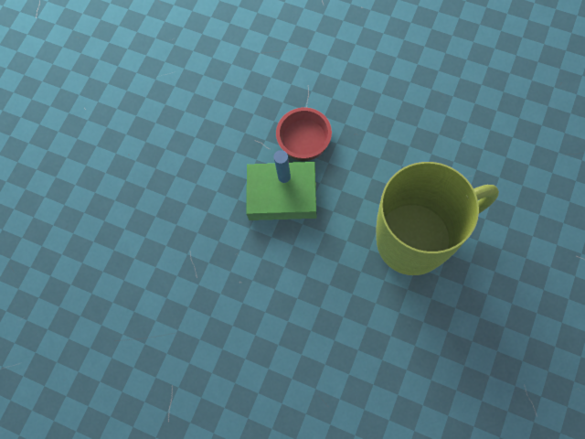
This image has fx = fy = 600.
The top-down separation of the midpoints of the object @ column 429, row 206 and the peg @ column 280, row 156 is 13.3 centimetres.
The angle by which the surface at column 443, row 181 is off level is 89°.
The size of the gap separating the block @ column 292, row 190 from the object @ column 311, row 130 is 0.6 centimetres.
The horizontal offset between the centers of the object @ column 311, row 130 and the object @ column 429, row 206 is 14.7 centimetres.
